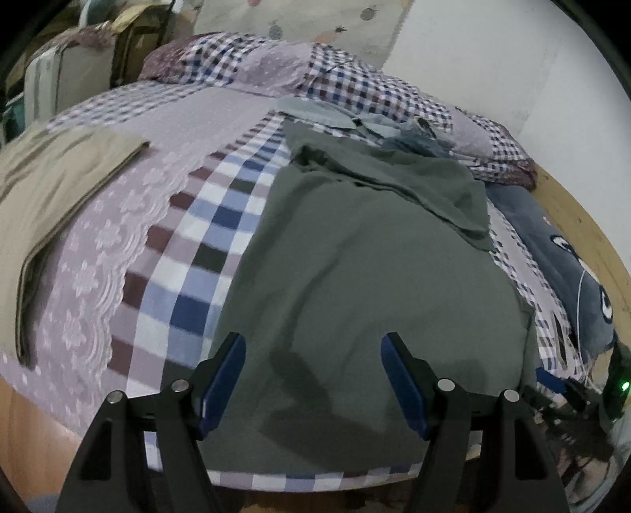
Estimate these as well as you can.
[INFO] deeper object, the green garment at 355,276 vs pixel 358,383: The green garment at 355,276.
[INFO] bed (x, y): 189,253
